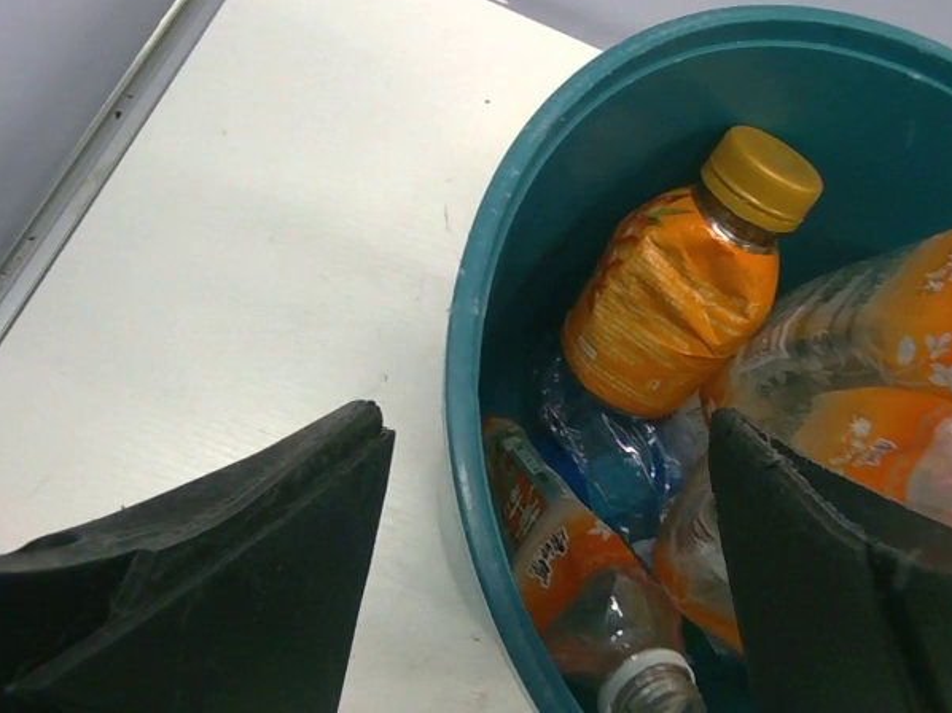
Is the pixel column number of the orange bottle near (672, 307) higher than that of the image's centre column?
Yes

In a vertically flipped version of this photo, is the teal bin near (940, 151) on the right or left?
Right

